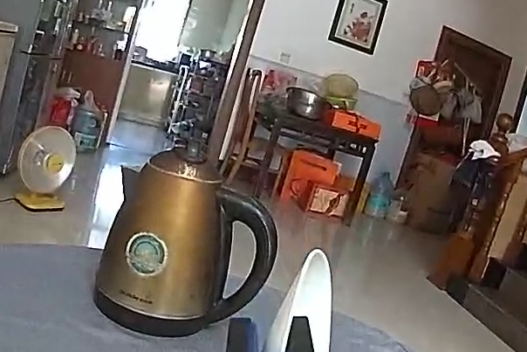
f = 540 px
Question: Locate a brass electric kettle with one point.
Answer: x=177, y=251

